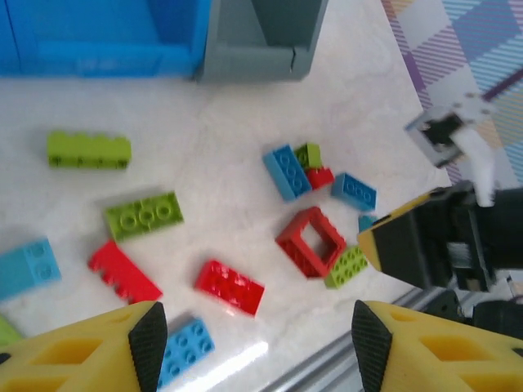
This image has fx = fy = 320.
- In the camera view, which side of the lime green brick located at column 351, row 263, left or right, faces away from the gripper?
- Right
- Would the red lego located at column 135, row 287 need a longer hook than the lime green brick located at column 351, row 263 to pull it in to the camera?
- No
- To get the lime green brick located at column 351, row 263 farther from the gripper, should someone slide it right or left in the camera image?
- Right
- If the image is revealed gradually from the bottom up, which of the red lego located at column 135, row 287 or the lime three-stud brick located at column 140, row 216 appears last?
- The lime three-stud brick
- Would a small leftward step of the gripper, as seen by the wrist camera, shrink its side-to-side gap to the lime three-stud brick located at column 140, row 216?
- Yes
